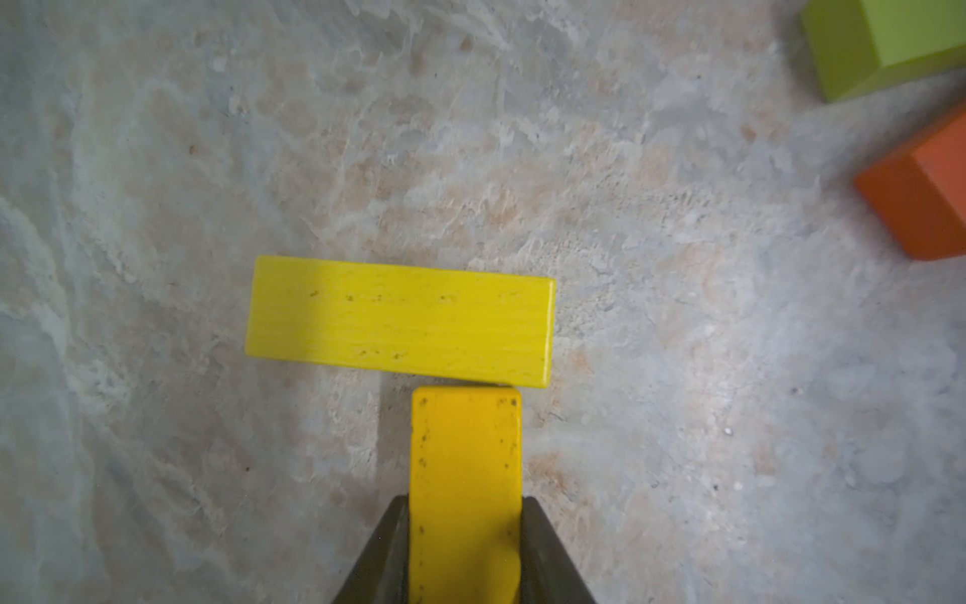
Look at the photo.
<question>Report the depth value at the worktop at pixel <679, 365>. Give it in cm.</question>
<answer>10 cm</answer>
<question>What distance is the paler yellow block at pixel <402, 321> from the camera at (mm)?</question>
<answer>91 mm</answer>
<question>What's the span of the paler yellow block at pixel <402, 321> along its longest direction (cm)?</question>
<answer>8 cm</answer>
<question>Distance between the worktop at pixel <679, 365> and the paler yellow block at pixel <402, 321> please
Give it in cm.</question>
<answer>8 cm</answer>
